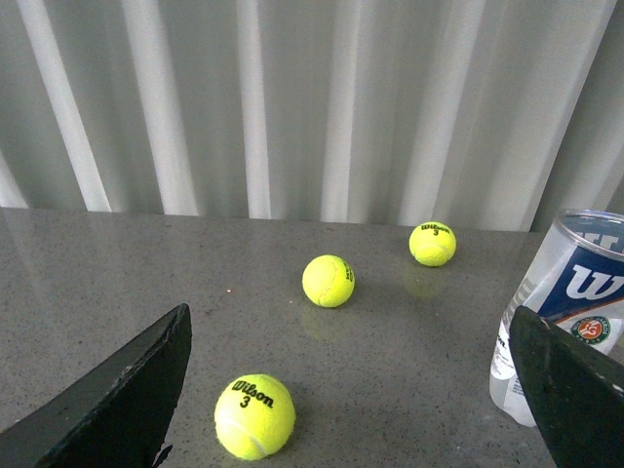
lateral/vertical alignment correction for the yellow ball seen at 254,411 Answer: left 2.1 in, down 8.2 in
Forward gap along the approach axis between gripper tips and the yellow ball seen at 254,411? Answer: 4.9 in
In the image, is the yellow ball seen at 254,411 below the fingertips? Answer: yes
